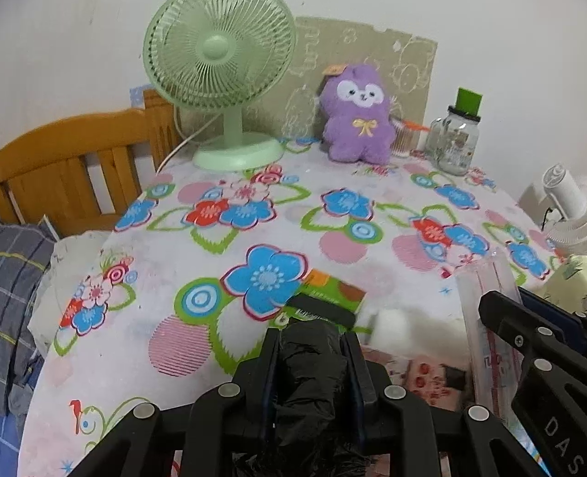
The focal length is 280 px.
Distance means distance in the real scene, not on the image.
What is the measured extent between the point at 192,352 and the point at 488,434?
0.685 ft

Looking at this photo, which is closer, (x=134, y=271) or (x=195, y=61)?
(x=134, y=271)

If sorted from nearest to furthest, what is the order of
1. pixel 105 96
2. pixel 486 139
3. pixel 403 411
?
1. pixel 403 411
2. pixel 105 96
3. pixel 486 139

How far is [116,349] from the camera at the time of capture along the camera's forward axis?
196 millimetres

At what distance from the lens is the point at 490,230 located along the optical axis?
0.36 metres

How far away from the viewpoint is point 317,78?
0.54 m

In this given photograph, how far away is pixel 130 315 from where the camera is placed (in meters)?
0.23

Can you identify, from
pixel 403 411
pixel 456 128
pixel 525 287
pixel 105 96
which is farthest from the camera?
pixel 105 96

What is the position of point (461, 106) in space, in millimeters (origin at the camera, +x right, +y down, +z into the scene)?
(323, -271, 442)

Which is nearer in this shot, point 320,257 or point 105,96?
point 320,257

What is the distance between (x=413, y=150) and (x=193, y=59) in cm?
51.2

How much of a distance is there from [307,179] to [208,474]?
1.392ft

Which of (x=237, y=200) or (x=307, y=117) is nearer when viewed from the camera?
(x=237, y=200)

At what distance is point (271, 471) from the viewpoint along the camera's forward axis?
6.4 centimetres

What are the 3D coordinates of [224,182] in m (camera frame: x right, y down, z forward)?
(-0.108, -0.088, 0.428)

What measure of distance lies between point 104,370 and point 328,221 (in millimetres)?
295

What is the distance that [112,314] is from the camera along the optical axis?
225 mm

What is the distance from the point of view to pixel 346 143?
48.6 centimetres

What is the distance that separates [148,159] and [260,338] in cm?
58.7

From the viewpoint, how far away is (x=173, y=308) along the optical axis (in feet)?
0.78

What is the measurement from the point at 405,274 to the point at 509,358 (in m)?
0.17

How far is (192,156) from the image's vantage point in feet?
1.71

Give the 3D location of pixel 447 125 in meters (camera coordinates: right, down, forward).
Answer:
(0.303, -0.236, 0.476)
